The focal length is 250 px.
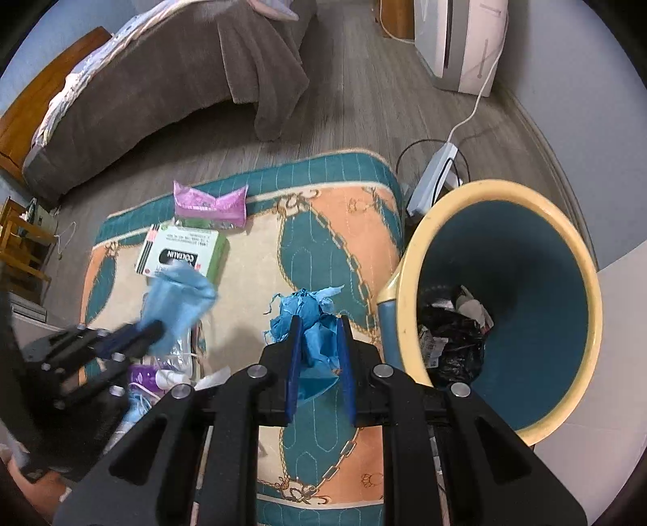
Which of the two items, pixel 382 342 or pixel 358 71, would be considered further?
pixel 358 71

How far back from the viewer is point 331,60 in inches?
32.62

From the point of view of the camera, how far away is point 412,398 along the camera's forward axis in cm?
6.3

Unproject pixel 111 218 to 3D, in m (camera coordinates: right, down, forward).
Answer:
(-0.394, -0.088, 0.342)

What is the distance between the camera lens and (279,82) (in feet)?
1.844

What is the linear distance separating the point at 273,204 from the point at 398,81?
2.688ft

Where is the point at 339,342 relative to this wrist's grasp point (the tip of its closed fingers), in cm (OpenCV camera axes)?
(0.8, -0.2, -2.3)

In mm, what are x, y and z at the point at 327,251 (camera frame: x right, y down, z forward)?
(8, -13, 240)

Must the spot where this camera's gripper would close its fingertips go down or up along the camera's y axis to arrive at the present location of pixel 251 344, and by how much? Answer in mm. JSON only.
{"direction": "down", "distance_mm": 40}

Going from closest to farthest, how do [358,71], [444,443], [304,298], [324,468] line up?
[444,443] < [304,298] < [324,468] < [358,71]

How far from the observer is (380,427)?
0.172m

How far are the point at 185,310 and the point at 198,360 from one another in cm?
9.8

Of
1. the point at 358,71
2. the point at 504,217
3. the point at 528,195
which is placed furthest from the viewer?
the point at 358,71

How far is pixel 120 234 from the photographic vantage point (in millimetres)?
314

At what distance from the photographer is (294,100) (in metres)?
0.655

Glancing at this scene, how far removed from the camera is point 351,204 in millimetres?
252

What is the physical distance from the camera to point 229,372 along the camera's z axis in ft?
0.717

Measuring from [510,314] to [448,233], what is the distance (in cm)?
23.5

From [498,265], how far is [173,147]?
3.477 ft

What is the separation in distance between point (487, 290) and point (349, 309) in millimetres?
291

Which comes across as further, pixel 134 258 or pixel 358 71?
pixel 358 71

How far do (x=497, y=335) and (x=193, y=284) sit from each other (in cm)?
45.3

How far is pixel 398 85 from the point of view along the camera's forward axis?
26.93 inches

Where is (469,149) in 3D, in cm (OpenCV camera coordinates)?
(40.9, -31.5, 53.8)

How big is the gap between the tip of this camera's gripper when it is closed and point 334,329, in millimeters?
7

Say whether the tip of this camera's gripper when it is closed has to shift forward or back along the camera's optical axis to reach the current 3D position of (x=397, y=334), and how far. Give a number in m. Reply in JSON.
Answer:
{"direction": "forward", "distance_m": 0.040}

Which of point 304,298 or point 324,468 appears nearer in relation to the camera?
point 304,298
